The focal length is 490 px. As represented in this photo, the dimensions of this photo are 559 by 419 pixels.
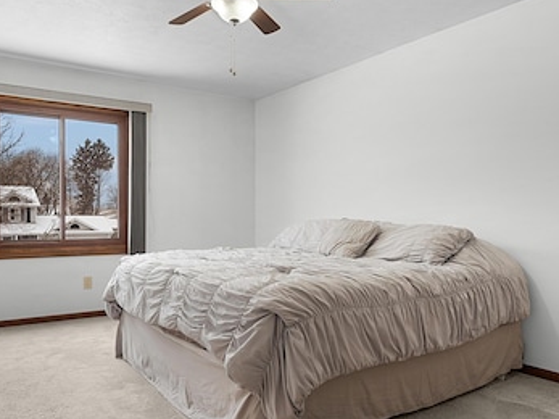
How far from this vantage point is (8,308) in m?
4.47

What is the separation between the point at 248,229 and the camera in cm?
600

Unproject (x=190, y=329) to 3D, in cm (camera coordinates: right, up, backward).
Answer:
(-45, -61, -244)

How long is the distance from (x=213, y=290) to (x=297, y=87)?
11.6 ft

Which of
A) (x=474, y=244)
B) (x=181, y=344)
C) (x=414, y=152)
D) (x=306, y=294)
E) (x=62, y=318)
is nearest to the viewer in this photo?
(x=306, y=294)

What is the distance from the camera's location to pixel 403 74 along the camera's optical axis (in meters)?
4.13

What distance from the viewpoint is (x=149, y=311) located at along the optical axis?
289 cm

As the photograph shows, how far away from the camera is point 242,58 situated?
4.48m

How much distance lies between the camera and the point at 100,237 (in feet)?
16.8

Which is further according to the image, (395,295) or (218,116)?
(218,116)

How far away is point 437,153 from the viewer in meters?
3.84

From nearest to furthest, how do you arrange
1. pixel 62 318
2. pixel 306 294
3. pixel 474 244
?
pixel 306 294, pixel 474 244, pixel 62 318

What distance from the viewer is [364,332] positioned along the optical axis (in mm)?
2225

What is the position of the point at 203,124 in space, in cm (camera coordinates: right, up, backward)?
(-88, 98, -565)

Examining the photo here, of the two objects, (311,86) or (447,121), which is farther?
(311,86)

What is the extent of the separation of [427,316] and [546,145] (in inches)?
58.9

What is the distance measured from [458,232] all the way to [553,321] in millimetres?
800

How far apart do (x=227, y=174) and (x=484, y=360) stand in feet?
12.1

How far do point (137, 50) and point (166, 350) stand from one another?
106 inches

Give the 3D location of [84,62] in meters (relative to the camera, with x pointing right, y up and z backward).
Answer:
(-1.82, 1.37, -4.57)

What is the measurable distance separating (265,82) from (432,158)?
2.20 metres

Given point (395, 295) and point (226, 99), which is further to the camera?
point (226, 99)

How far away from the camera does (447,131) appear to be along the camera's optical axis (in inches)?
148
